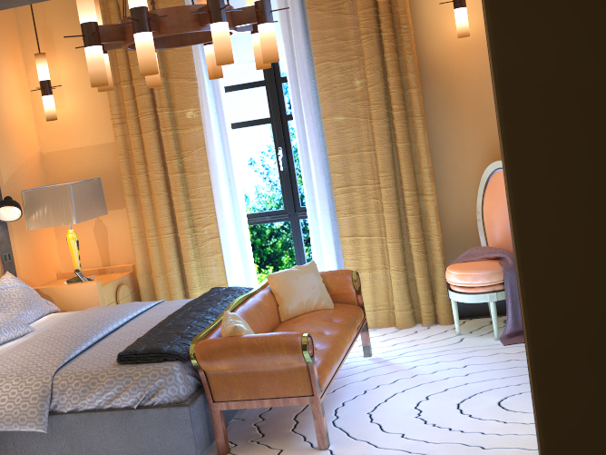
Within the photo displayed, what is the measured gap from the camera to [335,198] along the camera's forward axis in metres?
6.03

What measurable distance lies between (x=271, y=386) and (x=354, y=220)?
87.8 inches

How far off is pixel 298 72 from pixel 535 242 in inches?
192

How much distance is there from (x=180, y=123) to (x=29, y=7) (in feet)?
5.36

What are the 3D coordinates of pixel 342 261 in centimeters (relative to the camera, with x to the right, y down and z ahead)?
(30, 26, 616)

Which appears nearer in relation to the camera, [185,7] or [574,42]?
[574,42]

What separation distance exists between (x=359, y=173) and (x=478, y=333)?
1.43 m

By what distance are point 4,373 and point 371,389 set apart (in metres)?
2.05

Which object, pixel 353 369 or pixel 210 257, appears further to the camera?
pixel 210 257

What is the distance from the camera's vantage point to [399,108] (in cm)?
572

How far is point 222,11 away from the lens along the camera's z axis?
12.6ft

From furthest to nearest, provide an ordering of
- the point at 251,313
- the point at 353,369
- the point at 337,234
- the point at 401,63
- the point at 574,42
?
the point at 337,234
the point at 401,63
the point at 353,369
the point at 251,313
the point at 574,42

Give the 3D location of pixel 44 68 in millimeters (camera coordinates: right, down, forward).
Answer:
(-2028, -1248, 6295)

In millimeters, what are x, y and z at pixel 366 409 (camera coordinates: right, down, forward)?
(353, 1000, 4466)

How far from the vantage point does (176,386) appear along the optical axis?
13.1ft

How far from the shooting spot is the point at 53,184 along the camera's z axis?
644 cm

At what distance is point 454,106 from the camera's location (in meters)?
5.84

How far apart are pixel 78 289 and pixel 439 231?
270cm

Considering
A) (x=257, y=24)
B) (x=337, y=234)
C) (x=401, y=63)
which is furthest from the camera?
(x=337, y=234)

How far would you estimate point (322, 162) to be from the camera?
5.99 metres

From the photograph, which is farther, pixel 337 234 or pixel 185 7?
pixel 337 234

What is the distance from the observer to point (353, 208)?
19.7ft

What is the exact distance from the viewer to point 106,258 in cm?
668
